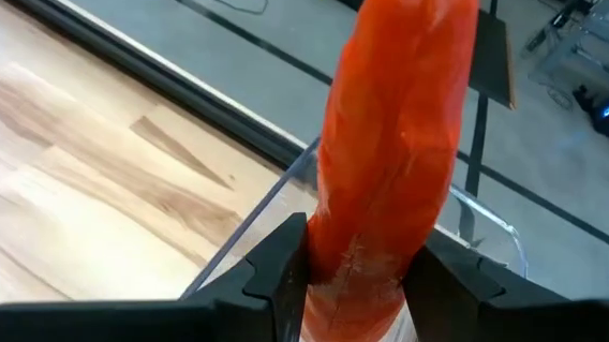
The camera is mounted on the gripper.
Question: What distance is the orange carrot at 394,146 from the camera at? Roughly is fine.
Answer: 67mm

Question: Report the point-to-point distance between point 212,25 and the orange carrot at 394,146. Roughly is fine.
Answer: 1977mm

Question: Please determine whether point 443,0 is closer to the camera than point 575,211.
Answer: Yes

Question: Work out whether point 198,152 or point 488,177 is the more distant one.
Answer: Point 488,177

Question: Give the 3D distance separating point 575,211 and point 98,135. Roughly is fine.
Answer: 2226mm

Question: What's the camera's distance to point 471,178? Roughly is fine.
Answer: 1705mm

